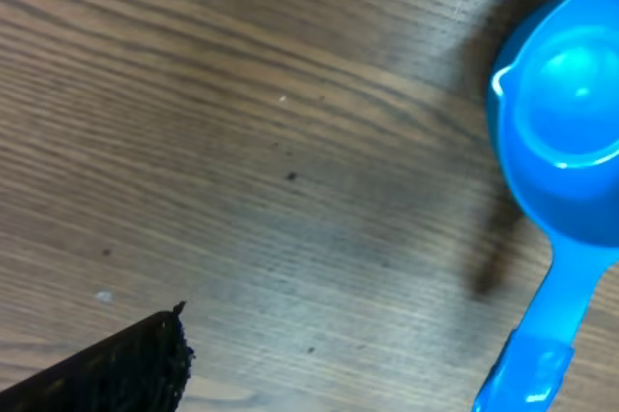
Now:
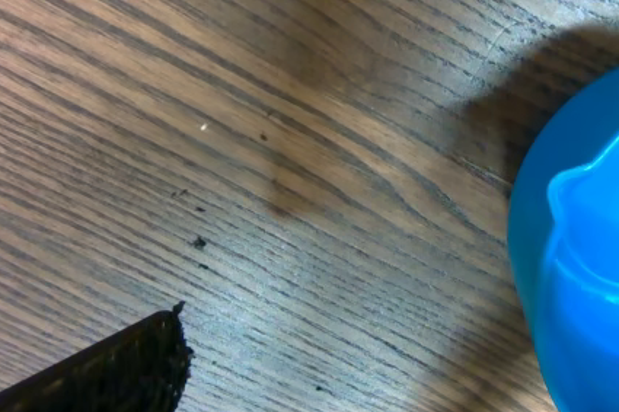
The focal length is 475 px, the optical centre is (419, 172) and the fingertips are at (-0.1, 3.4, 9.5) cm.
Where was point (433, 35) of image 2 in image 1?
[418, 11]
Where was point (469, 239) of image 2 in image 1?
[468, 143]
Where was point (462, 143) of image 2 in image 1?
[450, 78]
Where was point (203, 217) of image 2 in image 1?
[291, 159]
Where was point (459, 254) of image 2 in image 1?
[463, 154]
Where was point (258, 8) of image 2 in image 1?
[305, 15]
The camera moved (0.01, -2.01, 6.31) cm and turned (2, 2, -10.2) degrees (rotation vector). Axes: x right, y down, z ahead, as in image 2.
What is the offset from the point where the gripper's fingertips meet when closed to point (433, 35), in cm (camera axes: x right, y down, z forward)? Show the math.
Match in image 1: (418, 11)
Lens distortion: small
With the camera's turn undone = (418, 11) rotated by (-2, -2, 10.2) degrees = (428, 30)
Shift in x = 428 - 433 = -5 px, too small to triangulate
Depth ≈ 11.3 cm
Right of the camera = (x - centre x) · depth / focal length = (433 - 419) · 11.3 / 475 = 0.3 cm
Down from the camera = (y - centre y) · depth / focal length = (35 - 172) · 11.3 / 475 = -3.3 cm
From the fingertips = (right, down, depth) - fingertips = (0.3, -3.3, 11.3) - (-0.1, 3.4, 9.5) = (0.4, -6.7, 1.8) cm
Is that point where the fingertips would close? no
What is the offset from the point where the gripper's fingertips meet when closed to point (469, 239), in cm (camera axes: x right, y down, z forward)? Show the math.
Match in image 1: (468, 143)
Lens distortion: small
With the camera's turn undone = (468, 143) rotated by (-2, -2, 10.2) degrees = (454, 167)
Shift in y = 167 - 239 = -72 px
Pixels from centre = 167 - 172 = -5 px
Depth = (focal length · move down - pixels from centre · move ahead) / shift = (475 · (-2.01) - (-5) · 6.31) / (-72) = (-954.75 - (-31.55)) / (-72) = -923.2 / (-72) = 12.8 cm
Right of the camera = (x - centre x) · depth / focal length = (469 - 419) · 12.8 / 475 = 1.3 cm
Down from the camera = (y - centre y) · depth / focal length = (239 - 172) · 12.8 / 475 = 1.8 cm
From the fingertips = (right, down, depth) - fingertips = (1.3, 1.8, 12.8) - (-0.1, 3.4, 9.5) = (1.4, -1.6, 3.3) cm
Is that point where the fingertips would close? no
